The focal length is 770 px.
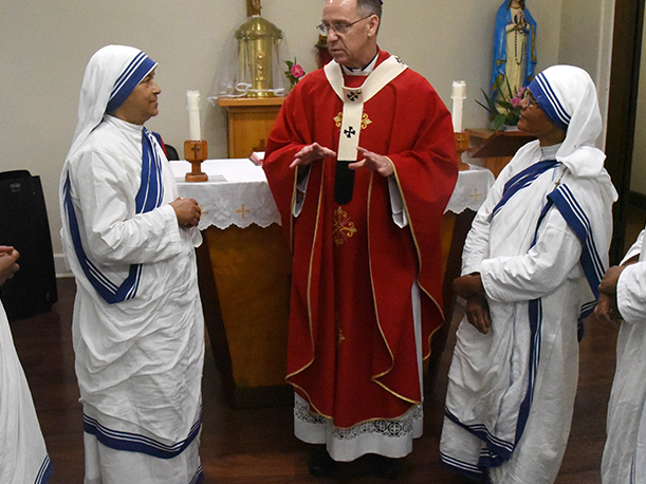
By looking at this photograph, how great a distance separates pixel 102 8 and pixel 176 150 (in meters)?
1.07

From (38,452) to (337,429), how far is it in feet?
3.58

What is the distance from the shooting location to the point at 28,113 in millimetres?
5356

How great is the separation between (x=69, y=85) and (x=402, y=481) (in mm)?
3750

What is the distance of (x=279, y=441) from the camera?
329cm

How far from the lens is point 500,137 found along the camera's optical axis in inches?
189

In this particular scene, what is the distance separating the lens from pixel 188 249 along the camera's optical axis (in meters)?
2.56

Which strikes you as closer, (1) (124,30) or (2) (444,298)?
(2) (444,298)

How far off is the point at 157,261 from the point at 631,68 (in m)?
4.15

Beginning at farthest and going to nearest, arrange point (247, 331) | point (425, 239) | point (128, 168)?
point (247, 331), point (425, 239), point (128, 168)

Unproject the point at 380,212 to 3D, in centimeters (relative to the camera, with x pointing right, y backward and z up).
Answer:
(20, -274, 10)

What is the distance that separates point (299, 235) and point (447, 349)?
1848 millimetres

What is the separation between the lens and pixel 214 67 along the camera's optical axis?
553 centimetres

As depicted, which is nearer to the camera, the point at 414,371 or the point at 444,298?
the point at 414,371

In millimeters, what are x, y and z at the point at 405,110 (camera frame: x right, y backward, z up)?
(293, -2737, 466)

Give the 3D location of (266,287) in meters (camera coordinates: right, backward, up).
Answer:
(-0.25, -3.40, -0.20)

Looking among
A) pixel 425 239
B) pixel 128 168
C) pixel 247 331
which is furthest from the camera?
pixel 247 331

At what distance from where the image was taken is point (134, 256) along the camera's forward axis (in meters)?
2.34

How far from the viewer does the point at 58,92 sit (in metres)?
5.36

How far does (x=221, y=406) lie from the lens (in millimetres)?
3637

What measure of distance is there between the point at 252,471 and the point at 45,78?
3447 mm

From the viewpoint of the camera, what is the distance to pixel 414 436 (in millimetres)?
2987
